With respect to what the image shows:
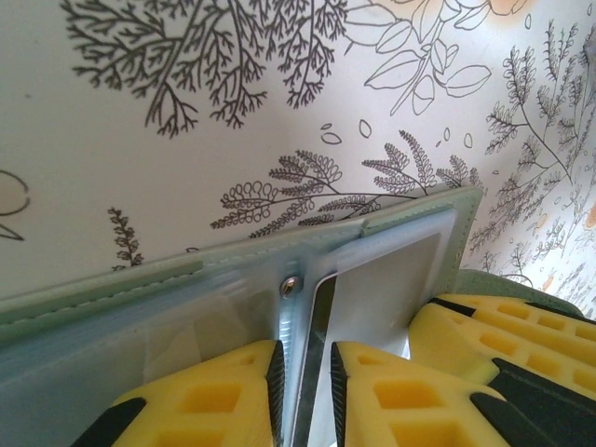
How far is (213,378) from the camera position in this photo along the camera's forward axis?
0.234 ft

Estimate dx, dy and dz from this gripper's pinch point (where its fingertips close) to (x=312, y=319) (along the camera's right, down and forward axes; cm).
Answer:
(0.1, -0.8, 0.7)

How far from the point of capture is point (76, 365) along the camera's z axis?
67 millimetres

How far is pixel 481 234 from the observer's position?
15.5 centimetres

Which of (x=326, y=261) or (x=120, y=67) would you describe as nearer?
(x=120, y=67)

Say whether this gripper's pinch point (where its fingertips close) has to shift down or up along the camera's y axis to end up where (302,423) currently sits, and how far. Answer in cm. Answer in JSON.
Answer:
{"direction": "down", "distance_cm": 3.3}

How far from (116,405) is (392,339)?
10.1cm

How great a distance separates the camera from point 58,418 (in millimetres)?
68

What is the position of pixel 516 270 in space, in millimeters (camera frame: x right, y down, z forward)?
(122, 26, 203)

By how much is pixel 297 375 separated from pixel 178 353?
42mm

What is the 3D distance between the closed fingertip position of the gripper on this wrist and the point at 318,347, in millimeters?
15

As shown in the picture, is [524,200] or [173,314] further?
[524,200]

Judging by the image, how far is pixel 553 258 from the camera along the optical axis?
0.235 meters

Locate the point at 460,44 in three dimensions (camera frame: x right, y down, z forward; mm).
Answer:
(42, -47, 94)

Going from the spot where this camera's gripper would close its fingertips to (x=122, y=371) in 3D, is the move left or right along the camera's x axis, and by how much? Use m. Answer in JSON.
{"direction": "left", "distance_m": 0.038}

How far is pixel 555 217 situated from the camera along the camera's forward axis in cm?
20.1

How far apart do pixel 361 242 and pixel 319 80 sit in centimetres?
4.5

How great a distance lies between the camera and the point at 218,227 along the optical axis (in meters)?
0.077

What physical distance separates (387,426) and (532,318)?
0.321 feet

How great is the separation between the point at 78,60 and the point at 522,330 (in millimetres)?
138

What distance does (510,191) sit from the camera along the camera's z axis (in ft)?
0.498

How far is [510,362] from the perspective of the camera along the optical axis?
100 mm

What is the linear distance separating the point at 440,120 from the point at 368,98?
31 mm

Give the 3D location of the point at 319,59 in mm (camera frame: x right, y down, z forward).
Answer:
(4, -33, 73)

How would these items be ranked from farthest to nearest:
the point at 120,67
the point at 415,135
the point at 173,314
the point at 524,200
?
the point at 524,200
the point at 415,135
the point at 173,314
the point at 120,67

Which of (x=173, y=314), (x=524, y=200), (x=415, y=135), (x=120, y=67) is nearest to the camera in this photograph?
(x=120, y=67)
